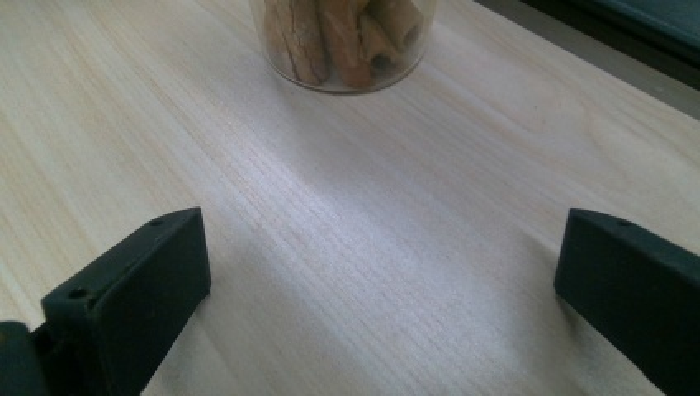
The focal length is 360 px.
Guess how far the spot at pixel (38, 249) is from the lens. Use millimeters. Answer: 101mm
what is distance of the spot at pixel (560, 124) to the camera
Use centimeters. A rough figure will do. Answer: 12cm
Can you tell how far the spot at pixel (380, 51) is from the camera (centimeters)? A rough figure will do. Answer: 12cm
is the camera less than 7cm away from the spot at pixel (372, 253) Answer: no
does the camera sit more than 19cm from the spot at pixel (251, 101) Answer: no
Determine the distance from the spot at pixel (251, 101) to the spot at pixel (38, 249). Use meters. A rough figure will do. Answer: 0.08m
